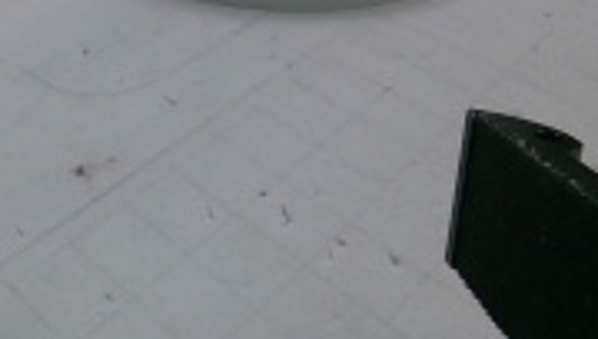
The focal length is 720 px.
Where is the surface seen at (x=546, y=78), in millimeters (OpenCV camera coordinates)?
(84, -32, 272)

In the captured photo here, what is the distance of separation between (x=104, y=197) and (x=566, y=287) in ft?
0.446

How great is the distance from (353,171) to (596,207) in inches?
5.38

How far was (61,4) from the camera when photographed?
26.2 centimetres

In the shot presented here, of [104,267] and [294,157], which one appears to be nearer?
[104,267]

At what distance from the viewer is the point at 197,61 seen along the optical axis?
24.9 cm

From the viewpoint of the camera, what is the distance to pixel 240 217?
0.201m

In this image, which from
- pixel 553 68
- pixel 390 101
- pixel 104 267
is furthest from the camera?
pixel 553 68

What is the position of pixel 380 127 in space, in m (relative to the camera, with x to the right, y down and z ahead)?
(0.024, -0.013, 0.238)

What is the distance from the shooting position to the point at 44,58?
0.237 meters

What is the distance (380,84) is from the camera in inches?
10.06

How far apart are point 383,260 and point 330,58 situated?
0.293ft

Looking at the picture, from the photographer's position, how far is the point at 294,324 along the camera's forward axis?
180mm

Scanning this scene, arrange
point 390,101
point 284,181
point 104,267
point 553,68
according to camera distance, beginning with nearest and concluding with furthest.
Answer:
point 104,267 < point 284,181 < point 390,101 < point 553,68

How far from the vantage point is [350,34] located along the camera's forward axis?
274 mm

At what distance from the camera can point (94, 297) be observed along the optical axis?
0.571 feet

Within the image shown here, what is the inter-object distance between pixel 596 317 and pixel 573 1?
0.256 metres

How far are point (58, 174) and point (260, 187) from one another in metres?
0.059

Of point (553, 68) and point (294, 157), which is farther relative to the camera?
point (553, 68)

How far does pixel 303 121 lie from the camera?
235 millimetres

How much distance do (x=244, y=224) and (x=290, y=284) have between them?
2.2cm

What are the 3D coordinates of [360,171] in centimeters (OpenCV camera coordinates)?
(1.7, 0.0, 22.2)

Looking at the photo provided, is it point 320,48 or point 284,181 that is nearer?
point 284,181
